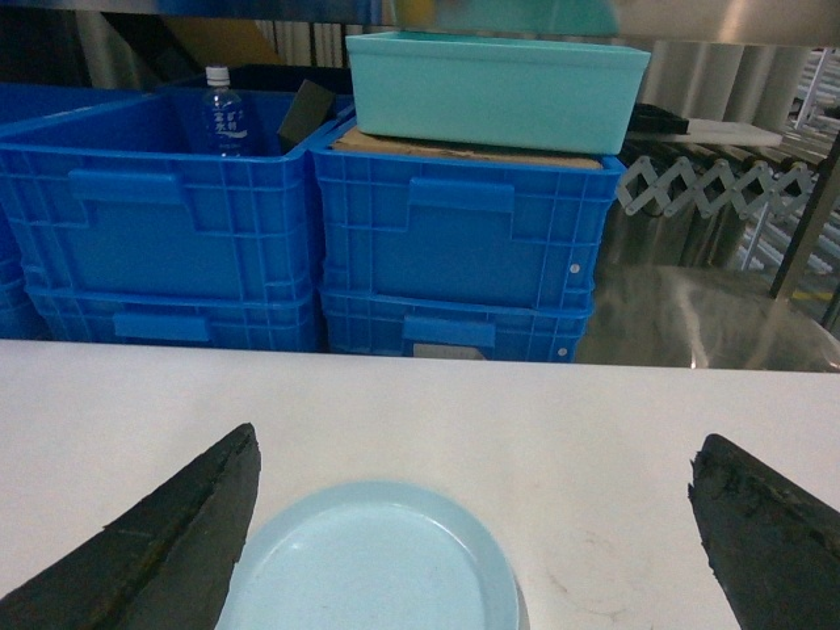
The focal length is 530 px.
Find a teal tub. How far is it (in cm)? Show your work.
Location: (498, 85)
Endpoints: (351, 79), (634, 102)
Size in the image = √((634 − 351)² + (102 − 79)²) = 284 px
Actual size ≈ 30.1 cm
Depth = focal length × actual size / size in the image = 530 × 30.1 / 284 = 56.2 cm
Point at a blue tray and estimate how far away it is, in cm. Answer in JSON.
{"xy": [370, 568], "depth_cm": 35.6}
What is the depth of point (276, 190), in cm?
50.7
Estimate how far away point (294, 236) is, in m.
0.55
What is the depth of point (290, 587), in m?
0.34
